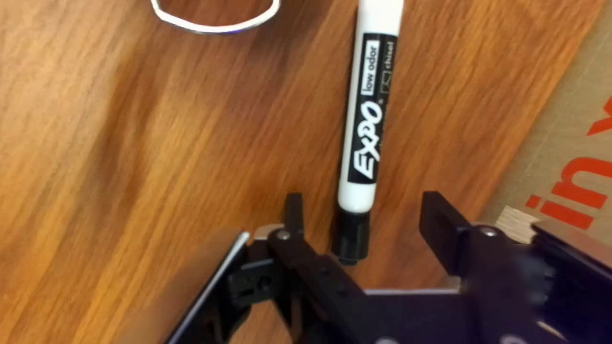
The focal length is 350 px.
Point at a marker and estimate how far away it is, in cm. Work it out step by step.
Location: (360, 161)
Endpoints: (345, 128), (382, 133)
Apparent span = √((382 - 345)² + (133 - 128)²) = 37 px
True span ≈ 1.6 cm
Distance = focal length × true span / apparent span = 350 × 1.6 / 37 = 15.1 cm
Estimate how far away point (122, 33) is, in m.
0.135
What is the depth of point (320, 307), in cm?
8.4
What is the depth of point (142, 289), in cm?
16.1
